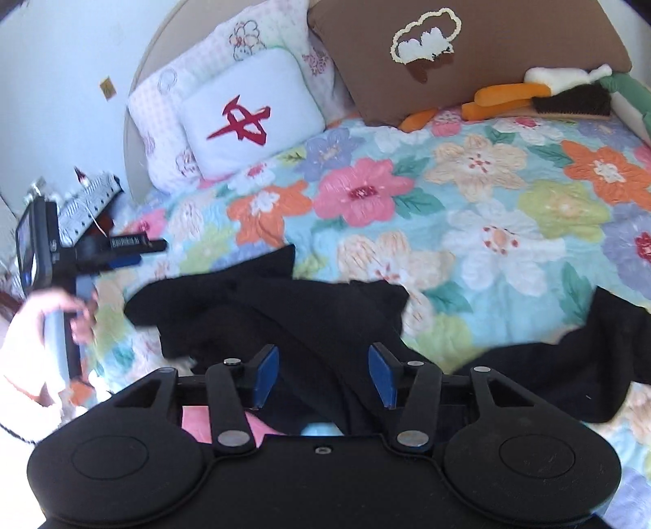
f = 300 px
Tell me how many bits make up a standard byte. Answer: Eight bits
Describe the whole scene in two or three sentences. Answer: A bed with a colourful flowery cover and several pillows is seen from above, with dark crumpled fabric lying across it. A black gripper fills the bottom of the view, and on the left a hand holds another dark device. Some plush-looking items rest near the pillows at the top right.
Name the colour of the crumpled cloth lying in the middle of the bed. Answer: Black
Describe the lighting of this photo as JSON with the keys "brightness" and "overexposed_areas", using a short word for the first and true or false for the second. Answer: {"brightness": "bright", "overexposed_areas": true}
Estimate the distance that separates the floral quilt @ (488, 195) and pixel (301, 88). Answer in mm. Format: JSON Answer: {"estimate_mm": 440}
